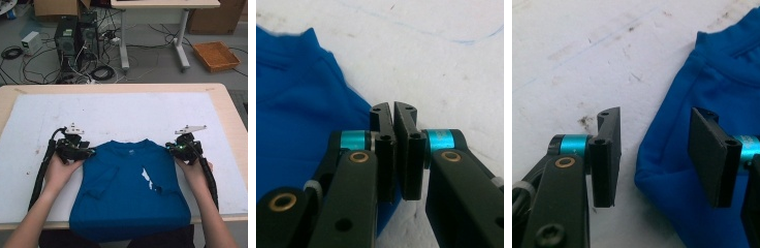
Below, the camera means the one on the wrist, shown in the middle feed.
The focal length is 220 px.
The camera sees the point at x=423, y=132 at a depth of 0.090 metres.
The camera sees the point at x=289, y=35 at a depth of 0.147 metres.
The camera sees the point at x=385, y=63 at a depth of 0.140 metres.
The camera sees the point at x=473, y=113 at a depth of 0.124 metres.
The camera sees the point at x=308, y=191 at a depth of 0.061 metres.
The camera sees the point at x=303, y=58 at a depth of 0.135 metres.
